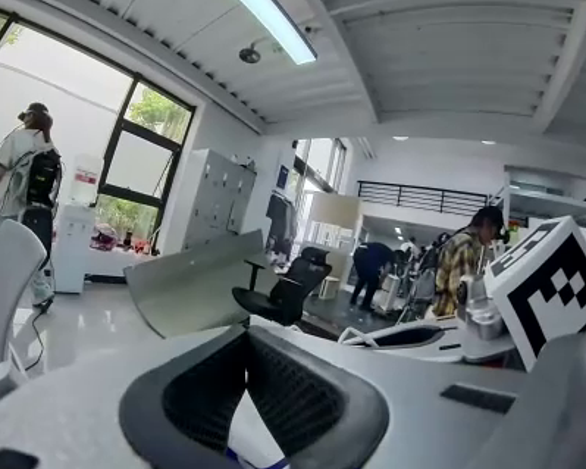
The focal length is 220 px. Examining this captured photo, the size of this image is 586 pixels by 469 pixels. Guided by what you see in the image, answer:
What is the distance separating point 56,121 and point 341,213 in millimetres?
4702

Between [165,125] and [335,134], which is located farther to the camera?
[335,134]

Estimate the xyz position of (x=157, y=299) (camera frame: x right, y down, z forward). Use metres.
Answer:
(-1.219, 0.630, 1.777)

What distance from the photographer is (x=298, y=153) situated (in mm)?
5102

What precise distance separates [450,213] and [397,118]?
5840 mm

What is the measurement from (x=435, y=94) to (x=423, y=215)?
606.7 cm

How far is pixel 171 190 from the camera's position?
8.743 ft

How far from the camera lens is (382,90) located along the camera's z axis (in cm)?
220.6

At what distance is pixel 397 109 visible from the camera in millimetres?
2480

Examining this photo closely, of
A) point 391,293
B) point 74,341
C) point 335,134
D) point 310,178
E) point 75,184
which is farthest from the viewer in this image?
point 310,178

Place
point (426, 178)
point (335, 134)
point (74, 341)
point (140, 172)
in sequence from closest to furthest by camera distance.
1. point (74, 341)
2. point (140, 172)
3. point (335, 134)
4. point (426, 178)

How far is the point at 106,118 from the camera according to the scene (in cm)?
176.6

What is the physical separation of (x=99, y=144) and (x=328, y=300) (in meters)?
3.78

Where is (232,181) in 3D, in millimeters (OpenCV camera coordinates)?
(-770, -690, 2746)

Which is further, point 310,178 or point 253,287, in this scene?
point 310,178

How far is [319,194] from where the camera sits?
4.71 m

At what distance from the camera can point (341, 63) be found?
1.93m

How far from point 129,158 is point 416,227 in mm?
8287

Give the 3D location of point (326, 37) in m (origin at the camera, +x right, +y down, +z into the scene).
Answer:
(0.394, -1.751, 1.604)

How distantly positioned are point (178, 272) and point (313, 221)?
3165mm

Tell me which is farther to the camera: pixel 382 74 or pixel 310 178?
pixel 310 178

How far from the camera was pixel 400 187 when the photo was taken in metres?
7.66

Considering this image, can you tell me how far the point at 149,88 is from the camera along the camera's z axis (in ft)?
6.84
